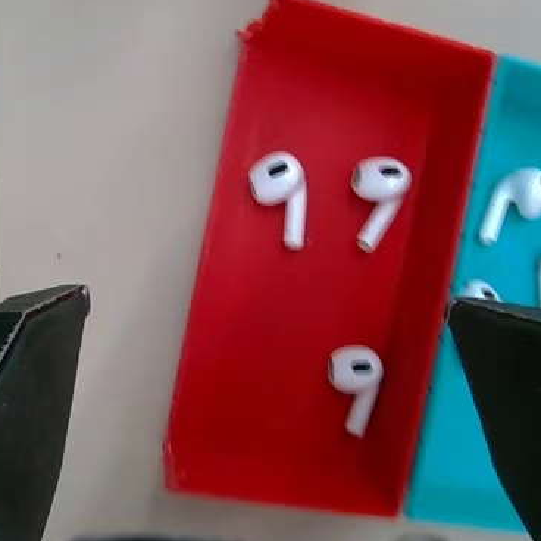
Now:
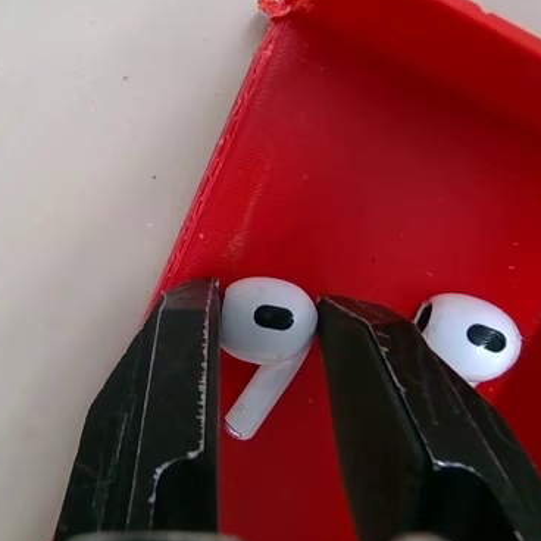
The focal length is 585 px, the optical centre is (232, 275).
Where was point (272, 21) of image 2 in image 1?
[244, 43]
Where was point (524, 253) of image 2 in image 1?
[396, 135]
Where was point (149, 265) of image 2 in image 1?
[207, 178]
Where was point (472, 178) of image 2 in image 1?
[359, 102]
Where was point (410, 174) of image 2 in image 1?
[328, 105]
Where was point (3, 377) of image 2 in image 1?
[139, 257]
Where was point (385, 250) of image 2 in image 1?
[326, 147]
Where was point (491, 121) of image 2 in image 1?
[360, 72]
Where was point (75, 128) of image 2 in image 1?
[157, 114]
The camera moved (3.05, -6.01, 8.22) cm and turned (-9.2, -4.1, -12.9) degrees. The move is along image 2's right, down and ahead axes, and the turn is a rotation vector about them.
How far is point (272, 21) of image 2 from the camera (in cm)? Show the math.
Same point in image 1: (244, 43)
Lens distortion: small
With the camera's turn undone = (244, 43) rotated by (9.2, 4.1, 12.9) degrees = (356, -61)
Disparity in x = 356 − 272 = 84 px
Pixels from centre = 356 − 232 = 124 px
Depth = (focal length × move right − pixels from centre × move ahead) ÷ disparity = (585 × 3.05 − 124 × 8.22) ÷ 84 = (1784.25 − 1019.28) ÷ 84 = 764.97 ÷ 84 = 9.1 cm
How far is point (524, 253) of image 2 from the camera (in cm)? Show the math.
Same point in image 1: (396, 135)
Lens distortion: small
With the camera's turn undone = (396, 135) rotated by (9.2, 4.1, 12.9) degrees = (492, 76)
Disparity in y = 76 − 253 = -177 px
Pixels from centre = 76 − 275 = -199 px
Depth = (focal length × move down − pixels from centre × move ahead) ÷ disparity = (585 × (-6.01) − (-199) × 8.22) ÷ (-177) = (-3515.85 − (-1635.78)) ÷ (-177) = -1880.07 ÷ (-177) = 10.6 cm
